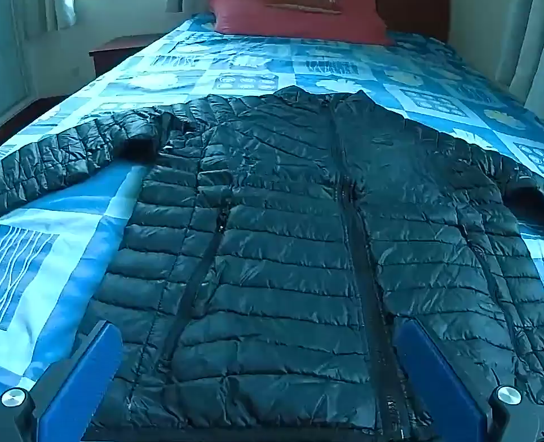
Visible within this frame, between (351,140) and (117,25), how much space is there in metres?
1.859

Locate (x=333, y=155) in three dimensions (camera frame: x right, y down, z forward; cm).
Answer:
(9.5, -10.1, 52.0)

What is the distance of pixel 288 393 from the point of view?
22.5cm

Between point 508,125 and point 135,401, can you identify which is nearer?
point 135,401

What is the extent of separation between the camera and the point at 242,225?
14.92 inches

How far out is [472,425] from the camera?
0.214ft

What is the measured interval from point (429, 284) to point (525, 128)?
760 mm

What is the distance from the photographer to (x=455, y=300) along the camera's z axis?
0.311m

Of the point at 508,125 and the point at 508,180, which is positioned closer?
the point at 508,180

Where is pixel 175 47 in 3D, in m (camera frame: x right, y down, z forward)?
(-0.345, -0.628, 1.100)

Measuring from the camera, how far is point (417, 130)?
616 millimetres

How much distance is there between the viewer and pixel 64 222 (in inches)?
14.26

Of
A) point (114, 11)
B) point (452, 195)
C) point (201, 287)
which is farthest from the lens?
point (114, 11)

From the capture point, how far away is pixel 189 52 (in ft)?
3.423

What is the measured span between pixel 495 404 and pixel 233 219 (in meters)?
0.339

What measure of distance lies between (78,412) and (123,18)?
2.193m

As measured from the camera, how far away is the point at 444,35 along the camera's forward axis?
5.094ft

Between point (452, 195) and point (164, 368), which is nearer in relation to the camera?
point (164, 368)

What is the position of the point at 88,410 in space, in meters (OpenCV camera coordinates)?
(-0.053, 0.055, 0.080)

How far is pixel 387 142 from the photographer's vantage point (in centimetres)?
57.3

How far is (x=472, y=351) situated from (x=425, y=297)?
7.5 cm

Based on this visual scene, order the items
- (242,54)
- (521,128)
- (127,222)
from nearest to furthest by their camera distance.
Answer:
(127,222) < (521,128) < (242,54)

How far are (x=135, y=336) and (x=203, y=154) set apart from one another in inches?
11.56
